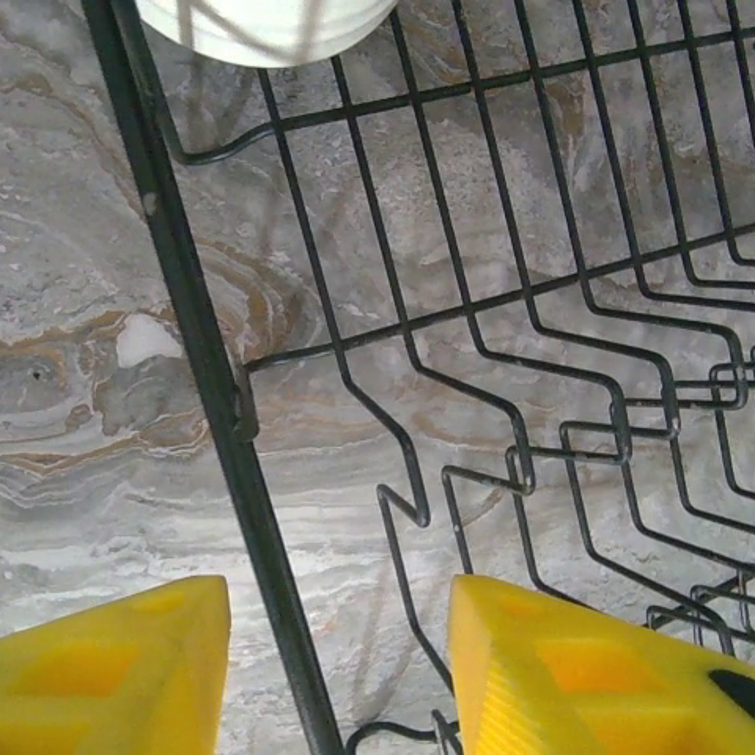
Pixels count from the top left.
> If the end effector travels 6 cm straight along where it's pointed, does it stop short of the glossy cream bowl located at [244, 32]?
yes
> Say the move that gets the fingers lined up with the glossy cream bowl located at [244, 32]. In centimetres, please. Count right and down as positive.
(-2.7, -8.5)
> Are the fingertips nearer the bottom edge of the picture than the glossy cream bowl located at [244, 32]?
yes
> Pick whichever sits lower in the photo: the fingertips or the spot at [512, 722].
the spot at [512, 722]
